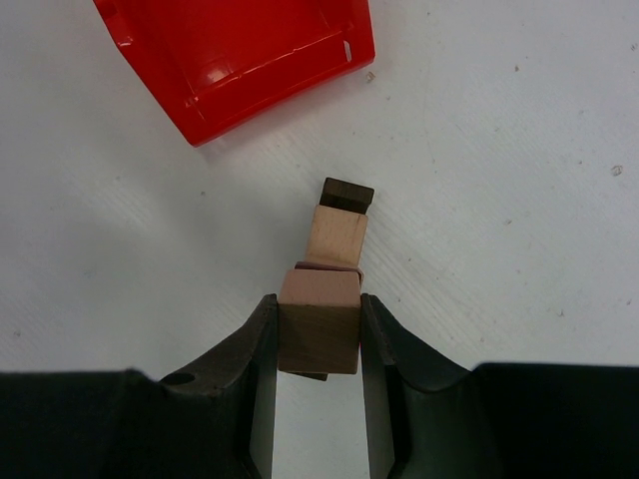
Question: whats the distance to the light tan cube at 319,321 from the gripper fingers
Round it.
Answer: Measured from the fingertips, the light tan cube at 319,321 is 2 cm away.

